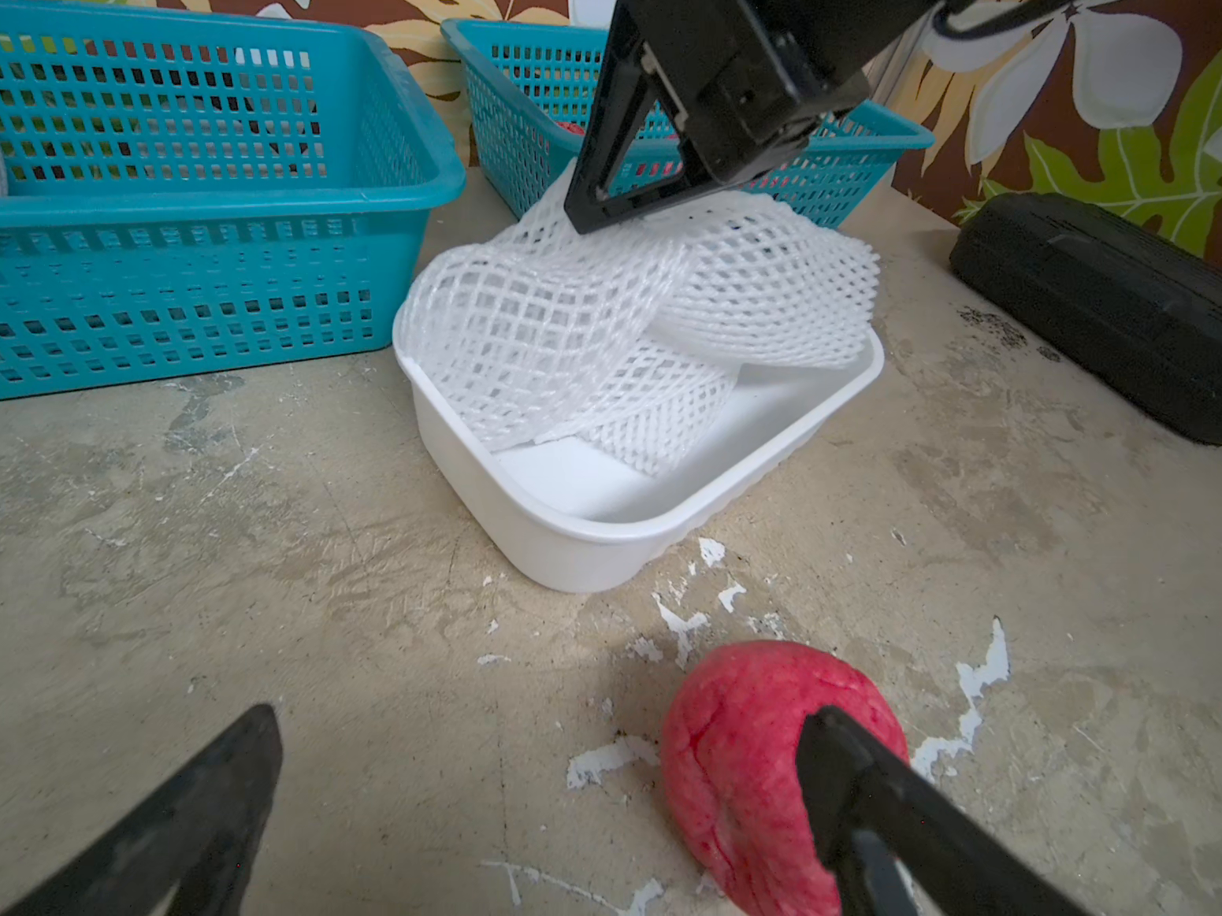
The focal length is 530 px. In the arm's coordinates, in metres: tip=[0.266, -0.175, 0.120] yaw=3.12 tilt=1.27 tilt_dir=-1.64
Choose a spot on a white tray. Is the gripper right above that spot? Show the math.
White tray: pixel (610, 535)
Where the gripper would land: (492, 862)
Offset right in the image ≈ 0.029 m
Offset up in the image ≈ 0.074 m
Image right, in the arm's axes = (cos(yaw), sin(yaw)) = (cos(3.12), sin(3.12)) = (-1.000, 0.022)
Image up, in the arm's axes = (-sin(yaw), cos(yaw)) = (-0.022, -1.000)
Move = offset right · image right + offset up · image up = 0.029 · (-1.000, 0.022) + 0.074 · (-0.022, -1.000) = (-0.031, -0.073) m
Target = tip + move = (0.266, -0.175) + (-0.031, -0.073) = (0.235, -0.248) m
Length of the move = √((-0.031)² + (-0.073)²) = 0.079 m
Lined up (within 0.02 m)? 0.079 ≥ 0.02, so no
